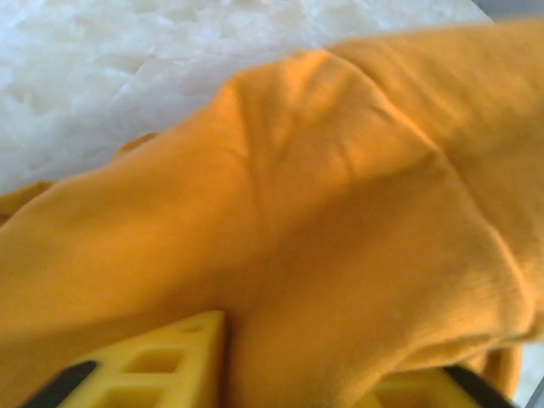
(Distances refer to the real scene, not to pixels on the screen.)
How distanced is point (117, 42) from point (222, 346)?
338mm

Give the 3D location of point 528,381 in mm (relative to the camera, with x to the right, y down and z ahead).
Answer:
(222, 148, 282)

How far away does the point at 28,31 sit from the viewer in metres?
0.304

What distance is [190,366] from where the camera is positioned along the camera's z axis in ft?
0.210

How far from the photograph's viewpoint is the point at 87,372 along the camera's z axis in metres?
0.061

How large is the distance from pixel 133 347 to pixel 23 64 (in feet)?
1.073

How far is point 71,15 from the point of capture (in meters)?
0.322

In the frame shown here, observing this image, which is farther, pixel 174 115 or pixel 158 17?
pixel 158 17

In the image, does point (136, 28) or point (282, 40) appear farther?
point (282, 40)

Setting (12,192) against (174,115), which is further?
(174,115)

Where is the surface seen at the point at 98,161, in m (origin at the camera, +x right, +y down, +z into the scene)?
(-0.138, -0.038, 0.273)

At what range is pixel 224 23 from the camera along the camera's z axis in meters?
0.364

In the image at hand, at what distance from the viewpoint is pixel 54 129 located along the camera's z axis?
0.901 feet

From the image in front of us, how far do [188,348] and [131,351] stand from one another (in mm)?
12

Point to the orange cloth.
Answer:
(340, 256)

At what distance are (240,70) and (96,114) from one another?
0.146 m

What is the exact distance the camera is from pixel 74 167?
0.267m

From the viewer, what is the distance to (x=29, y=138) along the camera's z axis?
26.7cm
